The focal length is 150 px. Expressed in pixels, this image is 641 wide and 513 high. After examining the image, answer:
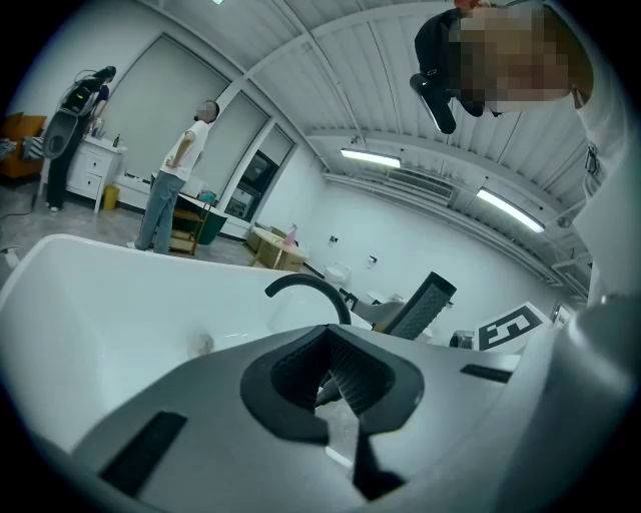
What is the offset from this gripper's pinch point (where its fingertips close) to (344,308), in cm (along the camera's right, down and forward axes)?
(3.3, 5.1, 17.3)

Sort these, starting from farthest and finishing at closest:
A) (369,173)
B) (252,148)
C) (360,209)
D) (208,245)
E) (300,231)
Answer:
(300,231) → (360,209) → (369,173) → (252,148) → (208,245)

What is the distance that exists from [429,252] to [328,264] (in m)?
2.30

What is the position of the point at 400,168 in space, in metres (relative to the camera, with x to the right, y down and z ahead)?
(1.455, -1.615, 2.453)

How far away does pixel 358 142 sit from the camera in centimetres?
229.4

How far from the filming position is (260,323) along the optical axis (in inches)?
39.38

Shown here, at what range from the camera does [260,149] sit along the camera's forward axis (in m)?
2.52

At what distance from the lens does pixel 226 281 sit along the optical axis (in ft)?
2.33

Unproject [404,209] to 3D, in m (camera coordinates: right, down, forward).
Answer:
(1.821, -0.998, 3.089)

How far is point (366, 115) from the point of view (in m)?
1.75

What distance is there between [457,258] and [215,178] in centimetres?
477.4

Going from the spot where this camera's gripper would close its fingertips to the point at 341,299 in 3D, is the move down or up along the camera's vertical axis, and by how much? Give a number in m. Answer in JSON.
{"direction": "down", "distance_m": 0.034}

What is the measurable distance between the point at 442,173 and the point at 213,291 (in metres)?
3.24

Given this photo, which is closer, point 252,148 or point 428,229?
point 252,148

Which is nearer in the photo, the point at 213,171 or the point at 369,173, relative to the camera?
the point at 213,171

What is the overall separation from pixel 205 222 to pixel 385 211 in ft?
11.35

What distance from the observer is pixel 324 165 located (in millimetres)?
3794

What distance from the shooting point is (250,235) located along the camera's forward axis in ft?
9.74

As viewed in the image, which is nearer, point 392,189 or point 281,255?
point 281,255

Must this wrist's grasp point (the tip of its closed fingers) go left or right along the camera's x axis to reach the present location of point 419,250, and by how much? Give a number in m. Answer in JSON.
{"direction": "right", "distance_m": 1.981}

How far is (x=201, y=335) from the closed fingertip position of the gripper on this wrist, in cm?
87.6

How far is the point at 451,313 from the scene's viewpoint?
231.6 centimetres

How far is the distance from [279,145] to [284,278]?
353.2cm

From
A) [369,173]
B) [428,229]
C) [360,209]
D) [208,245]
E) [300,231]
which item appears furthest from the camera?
[300,231]

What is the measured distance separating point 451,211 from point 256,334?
133.79 inches

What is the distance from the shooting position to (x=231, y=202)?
2662 mm

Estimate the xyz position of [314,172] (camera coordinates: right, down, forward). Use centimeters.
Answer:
(-20.6, -213.8, 368.0)
